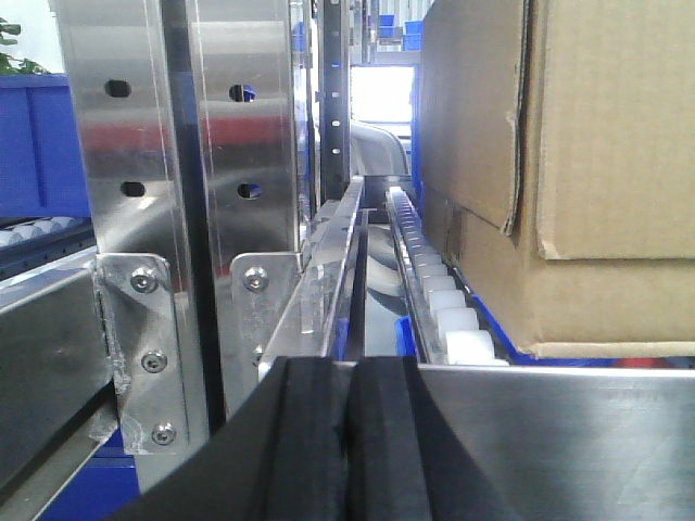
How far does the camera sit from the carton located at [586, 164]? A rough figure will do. Seen from the camera, the carton located at [586, 164] lies at a depth of 0.22 m.
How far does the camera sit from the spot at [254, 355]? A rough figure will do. Seen from the camera, the spot at [254, 355] lies at a depth of 0.31 m.
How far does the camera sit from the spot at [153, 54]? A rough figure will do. Seen from the camera, the spot at [153, 54] lies at a depth of 0.25 m.
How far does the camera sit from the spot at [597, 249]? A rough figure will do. Seen from the camera, the spot at [597, 249] lies at a depth of 0.23 m.
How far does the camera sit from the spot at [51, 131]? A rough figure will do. Seen from the camera, the spot at [51, 131] lies at a depth of 0.69 m.
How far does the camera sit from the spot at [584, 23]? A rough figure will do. Seen from the camera, the spot at [584, 23] lies at a depth of 0.21 m.
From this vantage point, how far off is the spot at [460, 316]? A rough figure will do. The z-distance from the camera to the spot at [460, 316] is 0.28 m.
